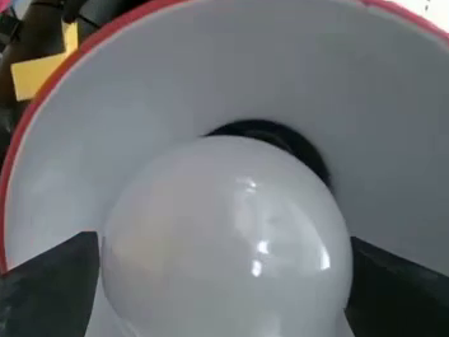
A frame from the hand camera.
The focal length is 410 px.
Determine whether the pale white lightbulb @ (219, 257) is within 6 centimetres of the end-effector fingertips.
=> yes
